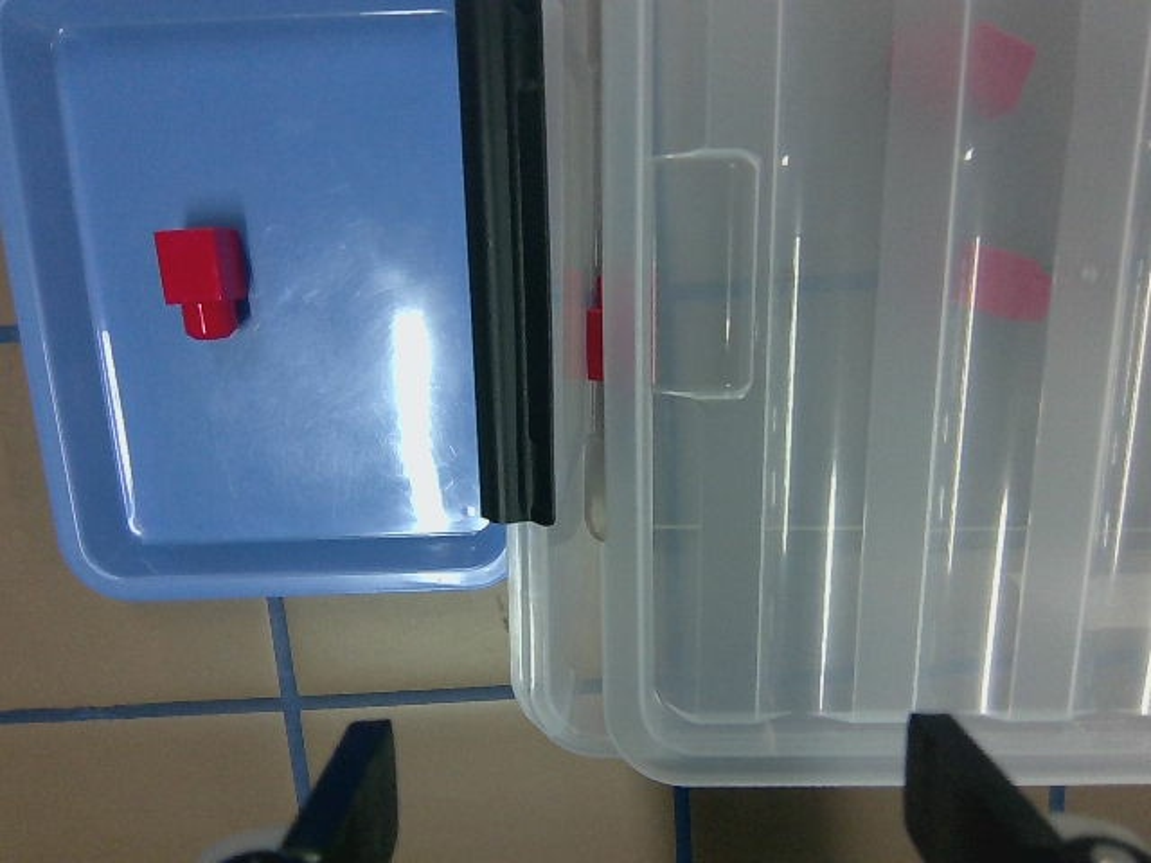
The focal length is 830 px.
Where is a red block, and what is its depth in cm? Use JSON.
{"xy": [202, 259], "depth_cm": 42.9}
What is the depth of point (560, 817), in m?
0.539
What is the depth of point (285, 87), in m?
0.439
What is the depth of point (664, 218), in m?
0.450
